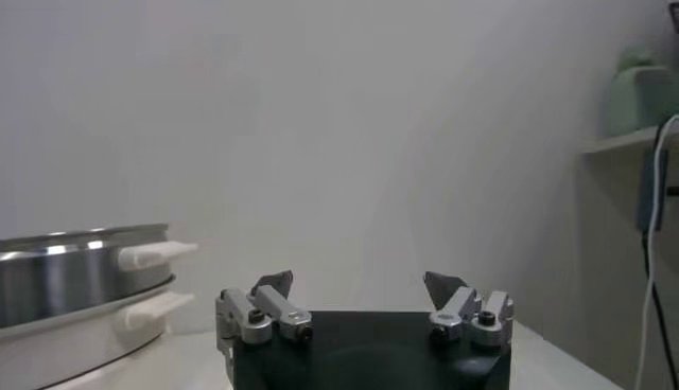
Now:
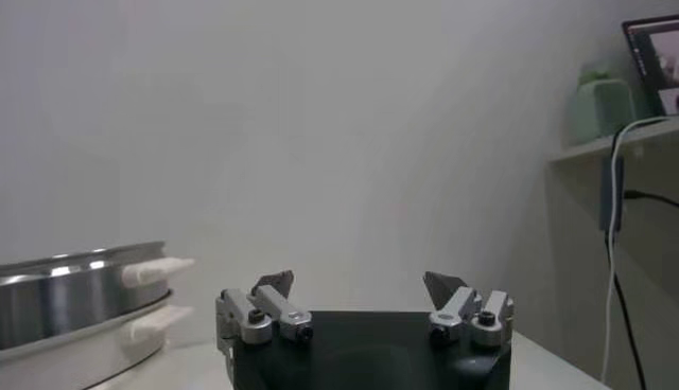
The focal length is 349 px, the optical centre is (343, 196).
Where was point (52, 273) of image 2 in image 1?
[48, 252]
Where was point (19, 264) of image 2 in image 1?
[15, 240]
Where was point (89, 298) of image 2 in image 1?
[85, 280]
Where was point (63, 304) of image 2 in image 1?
[58, 285]
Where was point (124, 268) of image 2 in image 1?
[121, 250]
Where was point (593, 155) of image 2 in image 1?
[631, 147]
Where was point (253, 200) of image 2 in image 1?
[264, 188]
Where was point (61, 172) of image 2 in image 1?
[75, 155]
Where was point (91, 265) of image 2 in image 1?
[89, 245]
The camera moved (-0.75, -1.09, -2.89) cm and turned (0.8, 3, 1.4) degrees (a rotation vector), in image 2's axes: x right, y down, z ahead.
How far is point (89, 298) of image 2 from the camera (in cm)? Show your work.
Match in image 1: (85, 280)
Lens distortion: small
With the camera's turn undone = (85, 280) rotated by (-0.8, -3, -1.4) degrees = (57, 296)
Shift in x = 57 - 89 = -32 px
Pixels from centre = 57 - 343 = -286 px
Depth = (focal length × move right - pixels from centre × move ahead) / shift = (349 × (-0.75) - (-286) × (-2.89)) / (-32) = (-261.75 - 826.54) / (-32) = -1088.29 / (-32) = 34.0 cm
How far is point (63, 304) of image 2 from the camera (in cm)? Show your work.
Match in image 1: (58, 285)
Lens distortion: small
With the camera's turn undone = (58, 285) rotated by (-0.8, -3, -1.4) degrees = (27, 302)
Shift in x = 27 - 63 = -36 px
Pixels from centre = 27 - 343 = -316 px
Depth = (focal length × move right - pixels from centre × move ahead) / shift = (349 × (-0.75) - (-316) × (-2.89)) / (-36) = (-261.75 - 913.24) / (-36) = -1174.99 / (-36) = 32.6 cm
